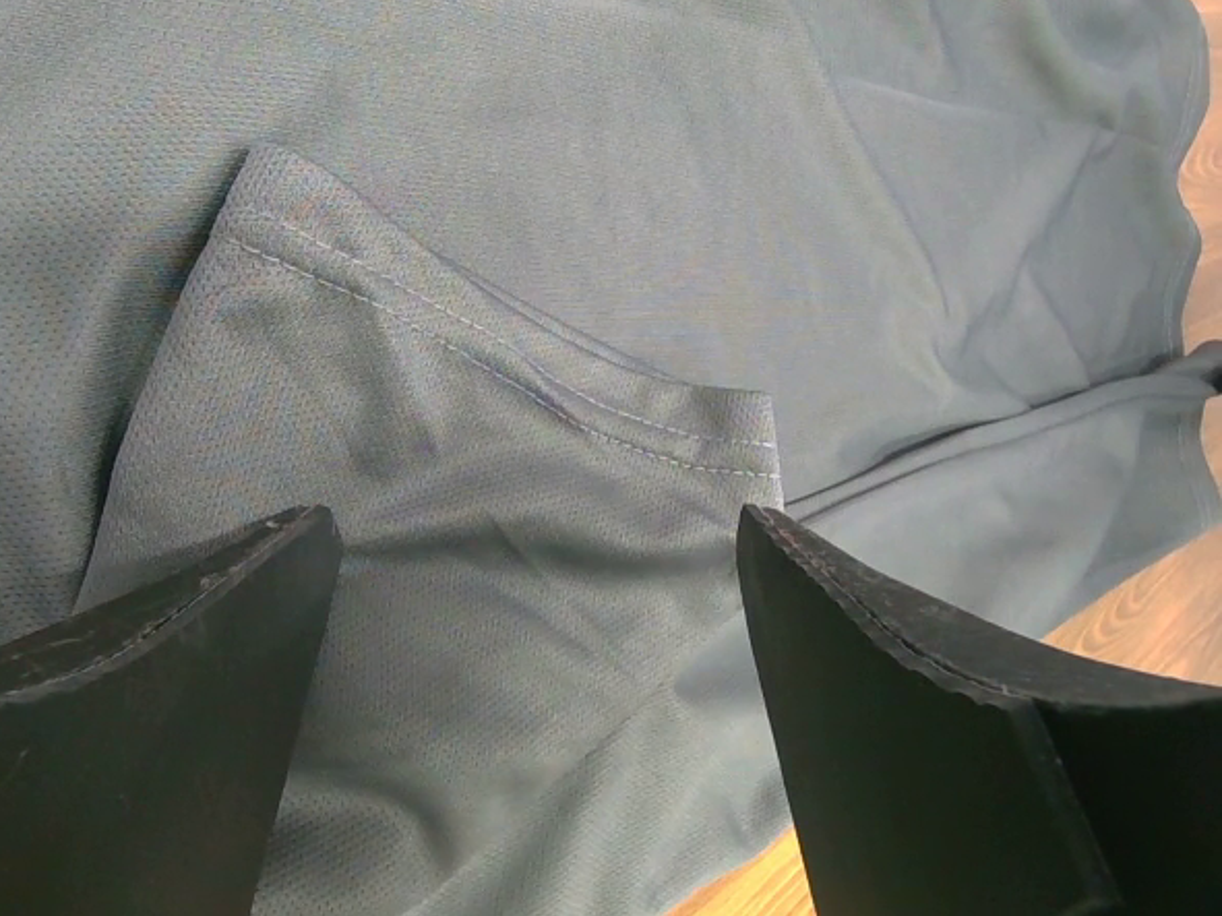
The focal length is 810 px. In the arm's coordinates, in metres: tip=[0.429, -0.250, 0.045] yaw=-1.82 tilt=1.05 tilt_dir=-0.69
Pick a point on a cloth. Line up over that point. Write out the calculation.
Cloth: pixel (695, 180)
Where the gripper would land: (467, 514)
Gap right in the image ≈ 0.067 m
Gap up in the image ≈ 0.083 m
Image right, in the arm's axes = (cos(yaw), sin(yaw)) = (cos(-1.82), sin(-1.82)) = (-0.247, -0.969)
Image up, in the arm's axes = (-sin(yaw), cos(yaw)) = (0.969, -0.247)
Move = gap right * image right + gap up * image up = 0.067 * (-0.247, -0.969) + 0.083 * (0.969, -0.247) = (0.064, -0.085) m
Target = tip + move = (0.429, -0.250) + (0.064, -0.085) = (0.493, -0.335) m
Length of the move = sqrt(0.064^2 + (-0.085)^2) = 0.106 m
Lined up to begin with (within 0.02 m)? 0.106 >= 0.02, so no
